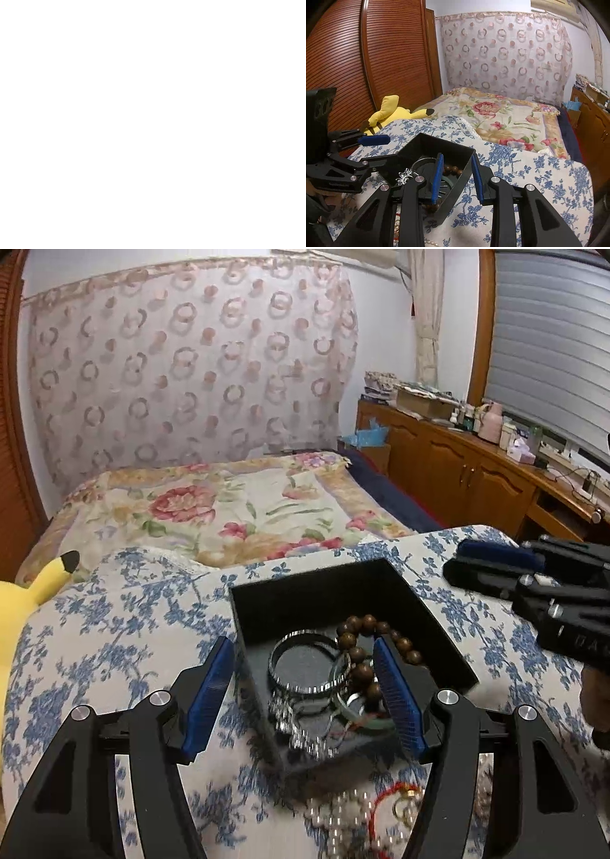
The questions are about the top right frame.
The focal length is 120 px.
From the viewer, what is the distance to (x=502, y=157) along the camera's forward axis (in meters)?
0.233

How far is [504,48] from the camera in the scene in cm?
141.4

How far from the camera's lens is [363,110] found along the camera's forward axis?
67.5 centimetres

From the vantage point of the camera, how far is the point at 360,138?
142mm

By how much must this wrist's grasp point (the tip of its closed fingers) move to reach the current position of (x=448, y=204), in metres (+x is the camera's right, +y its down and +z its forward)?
(-0.013, 0.069, 0.008)

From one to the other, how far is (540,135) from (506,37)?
1595 mm

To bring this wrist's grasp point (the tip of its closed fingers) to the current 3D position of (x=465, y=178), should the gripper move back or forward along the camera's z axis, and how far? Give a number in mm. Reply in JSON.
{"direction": "forward", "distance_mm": 46}

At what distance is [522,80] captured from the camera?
1.568 meters

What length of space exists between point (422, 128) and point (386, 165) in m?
0.245

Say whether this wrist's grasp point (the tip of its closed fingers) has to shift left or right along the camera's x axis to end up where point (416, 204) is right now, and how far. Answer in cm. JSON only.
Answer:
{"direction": "left", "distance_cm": 2.4}

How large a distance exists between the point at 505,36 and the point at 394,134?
1963mm

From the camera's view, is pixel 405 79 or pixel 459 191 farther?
pixel 405 79

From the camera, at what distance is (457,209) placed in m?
0.156

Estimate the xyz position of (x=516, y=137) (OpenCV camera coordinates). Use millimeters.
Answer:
(369, 61, 669)

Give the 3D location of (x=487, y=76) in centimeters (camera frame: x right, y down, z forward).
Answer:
(51.7, -88.8, 181.4)

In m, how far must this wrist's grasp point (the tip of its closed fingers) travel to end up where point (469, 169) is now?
0.061

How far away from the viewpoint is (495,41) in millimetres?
1418

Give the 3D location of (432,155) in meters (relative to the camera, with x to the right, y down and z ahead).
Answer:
(-0.056, 0.059, 0.248)

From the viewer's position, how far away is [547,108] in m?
0.945

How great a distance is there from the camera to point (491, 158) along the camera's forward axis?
0.238 m

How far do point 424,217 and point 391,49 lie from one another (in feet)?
3.580

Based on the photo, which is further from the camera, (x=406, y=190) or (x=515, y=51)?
(x=515, y=51)

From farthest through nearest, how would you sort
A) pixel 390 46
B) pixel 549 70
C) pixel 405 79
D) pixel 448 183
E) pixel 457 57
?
pixel 457 57, pixel 549 70, pixel 405 79, pixel 390 46, pixel 448 183

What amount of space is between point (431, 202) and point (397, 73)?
1.069 meters

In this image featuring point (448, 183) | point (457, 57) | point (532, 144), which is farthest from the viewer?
point (457, 57)

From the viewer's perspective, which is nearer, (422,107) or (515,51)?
(422,107)

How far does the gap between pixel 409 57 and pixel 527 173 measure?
1199 mm
